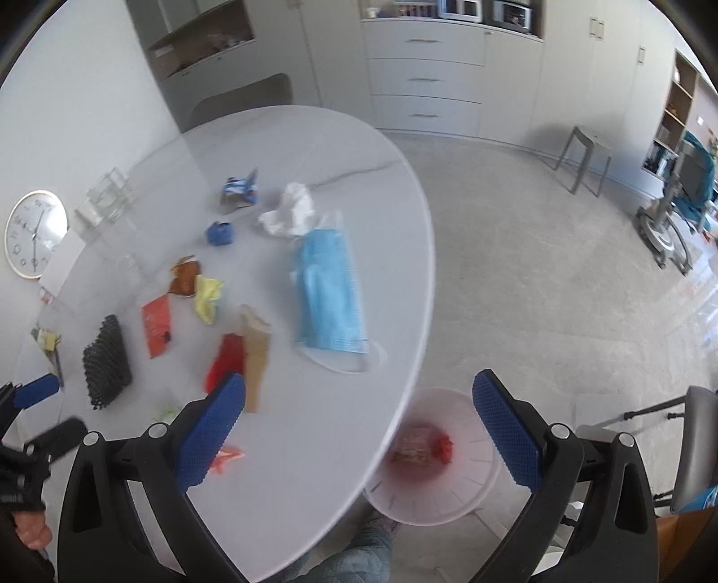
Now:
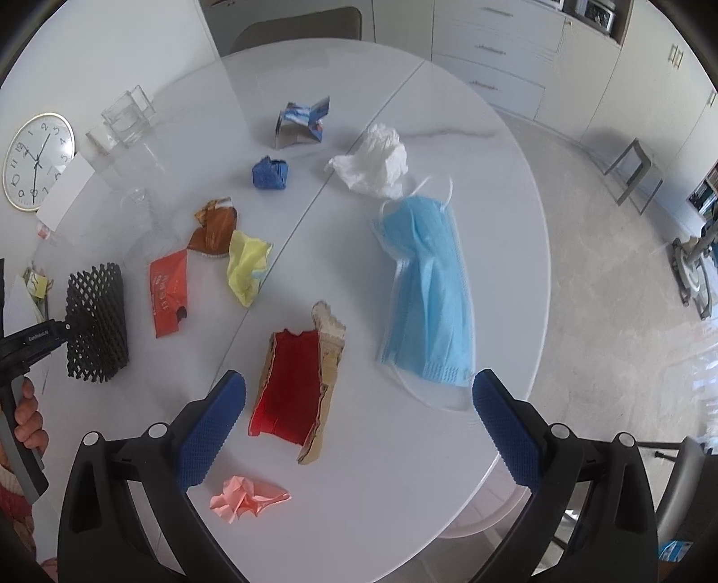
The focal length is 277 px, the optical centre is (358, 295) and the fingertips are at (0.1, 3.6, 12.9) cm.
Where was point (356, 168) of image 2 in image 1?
[278, 219]
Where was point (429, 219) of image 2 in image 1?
[320, 242]
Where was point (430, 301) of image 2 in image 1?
[315, 295]
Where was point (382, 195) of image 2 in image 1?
[291, 235]
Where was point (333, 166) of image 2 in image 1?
[261, 221]
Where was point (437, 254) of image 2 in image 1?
[319, 263]
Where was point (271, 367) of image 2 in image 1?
[219, 359]
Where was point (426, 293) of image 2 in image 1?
[312, 291]
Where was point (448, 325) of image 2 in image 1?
[331, 310]
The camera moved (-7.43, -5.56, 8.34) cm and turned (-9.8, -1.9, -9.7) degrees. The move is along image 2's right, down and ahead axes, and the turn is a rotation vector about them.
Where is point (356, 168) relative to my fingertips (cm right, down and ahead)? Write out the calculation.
In image 1: (278, 219)
Lens distortion: too large to triangulate
Depth ~ 26.0 cm
Right of the camera ~ -0.2 cm
Down from the camera ~ -12.9 cm
From the fingertips = (right, down, depth) - fingertips = (-0.2, -12.9, 26.0) - (0.1, 3.6, 12.9) = (-0.3, -16.5, 13.1) cm
If I closed now, would that point be between the fingertips? no
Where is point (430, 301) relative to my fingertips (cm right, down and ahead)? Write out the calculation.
In image 1: (315, 295)
Lens distortion: small
Corrected for the turn = (315, 295) rotated by (9.8, 1.9, 9.7) degrees = (328, 241)
Disparity in x = 328 - 430 = -102 px
Pixels from centre = 328 - 358 = -30 px
Depth = (focal length * move right - pixels from centre * move ahead) / disparity = (277 * (-7.43) - (-30) * 8.34) / (-102) = (-2058.11 - (-250.2)) / (-102) = -1807.91 / (-102) = 17.7 cm
Right of the camera = (x - centre x) * depth / focal length = (430 - 358) * 17.7 / 277 = 4.6 cm
Down from the camera = (y - centre y) * depth / focal length = (301 - 295) * 17.7 / 277 = 0.4 cm
From the fingertips = (right, down, depth) - fingertips = (4.6, 0.4, 17.7) - (0.1, 3.6, 12.9) = (4.5, -3.2, 4.8) cm
If I closed now, would that point be between the fingertips? no
